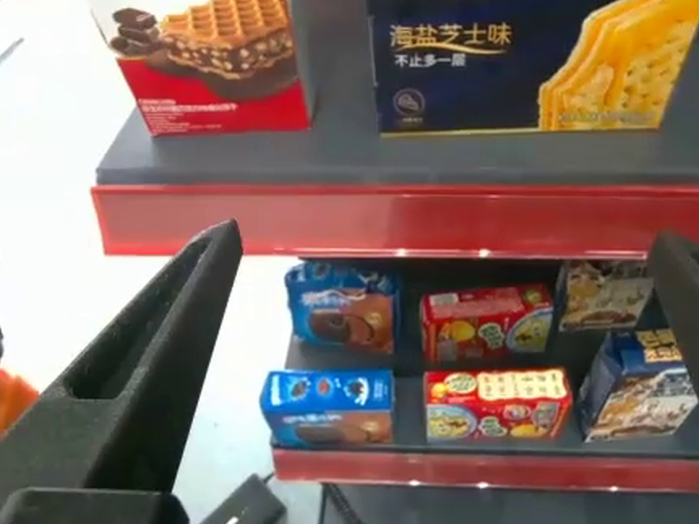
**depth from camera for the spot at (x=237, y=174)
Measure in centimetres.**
approximately 30.2 cm

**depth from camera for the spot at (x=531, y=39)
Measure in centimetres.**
approximately 25.6 cm

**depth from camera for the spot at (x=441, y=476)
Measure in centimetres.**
approximately 59.1 cm

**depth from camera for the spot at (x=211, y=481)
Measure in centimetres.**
approximately 107.5 cm

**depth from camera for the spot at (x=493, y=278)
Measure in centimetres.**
approximately 63.0 cm

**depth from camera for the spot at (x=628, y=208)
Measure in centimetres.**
approximately 26.9 cm

